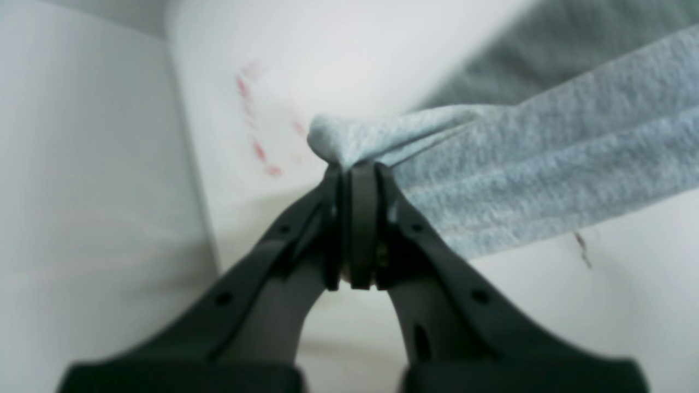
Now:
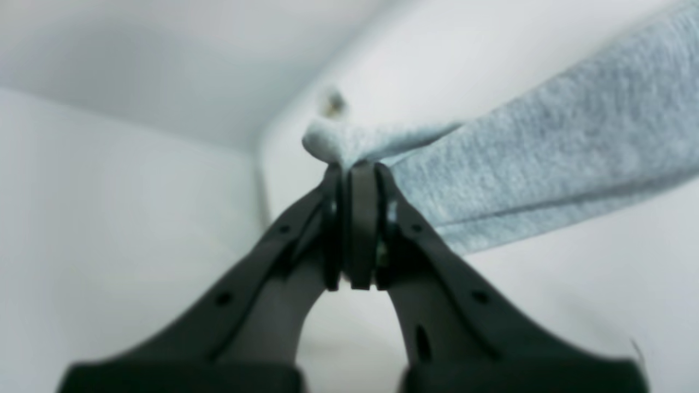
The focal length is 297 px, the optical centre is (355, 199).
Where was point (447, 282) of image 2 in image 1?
on the gripper
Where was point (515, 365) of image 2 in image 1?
on the gripper
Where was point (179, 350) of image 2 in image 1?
on the gripper
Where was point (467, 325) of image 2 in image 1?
on the gripper
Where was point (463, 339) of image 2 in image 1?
on the gripper
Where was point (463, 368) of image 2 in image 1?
on the gripper
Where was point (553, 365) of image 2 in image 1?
on the gripper
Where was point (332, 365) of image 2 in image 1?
hidden
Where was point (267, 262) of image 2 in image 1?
on the gripper
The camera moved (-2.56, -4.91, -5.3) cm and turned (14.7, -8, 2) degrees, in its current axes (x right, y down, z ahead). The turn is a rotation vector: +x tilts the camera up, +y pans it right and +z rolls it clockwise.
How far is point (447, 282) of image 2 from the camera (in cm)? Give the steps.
Match in image 1: it moves with the camera, so can't triangulate
Depth ~ 6.5 cm
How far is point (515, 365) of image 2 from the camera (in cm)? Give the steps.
Match in image 1: it moves with the camera, so can't triangulate
Depth ~ 4.1 cm
